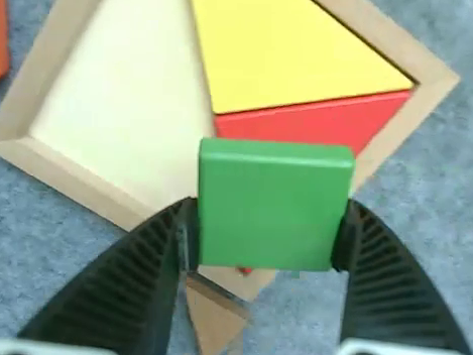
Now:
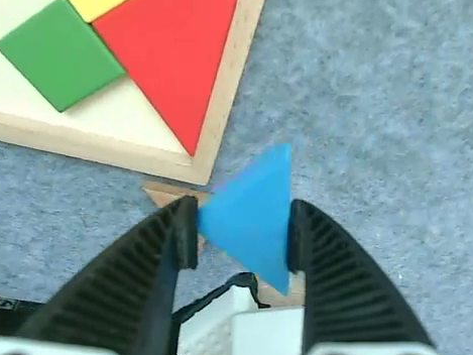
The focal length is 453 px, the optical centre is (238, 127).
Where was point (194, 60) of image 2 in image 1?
hidden
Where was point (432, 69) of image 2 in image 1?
out of view
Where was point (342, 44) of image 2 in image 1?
[437, 210]
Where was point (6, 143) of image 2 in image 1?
[53, 190]
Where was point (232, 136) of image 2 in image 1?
hidden
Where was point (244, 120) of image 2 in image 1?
hidden
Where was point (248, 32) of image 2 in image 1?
[365, 172]
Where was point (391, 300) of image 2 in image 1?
on the gripper
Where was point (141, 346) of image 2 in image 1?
on the gripper
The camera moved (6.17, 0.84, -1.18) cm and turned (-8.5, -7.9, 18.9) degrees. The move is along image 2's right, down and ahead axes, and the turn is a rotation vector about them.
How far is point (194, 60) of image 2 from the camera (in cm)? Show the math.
Same point in image 1: hidden, so can't triangulate
Depth by eye ≈ 17.1 cm
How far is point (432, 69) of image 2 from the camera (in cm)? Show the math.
Same point in image 1: out of view, so can't triangulate
Depth by eye ≈ 18.2 cm
